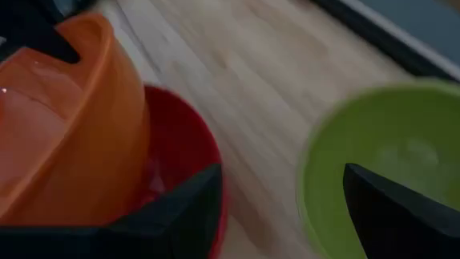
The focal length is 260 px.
[request] Distance of the red bowl @ [184, 151] from the lens in centimetres?
[reply] 29.2 cm
[request] What's the fingertip-to-target distance if the target is the orange bowl @ [46, 83] in centimetres?
[reply] 26.0 cm
[request] Which way is the red bowl @ [184, 151], left or right of the gripper jaws?
[reply] left
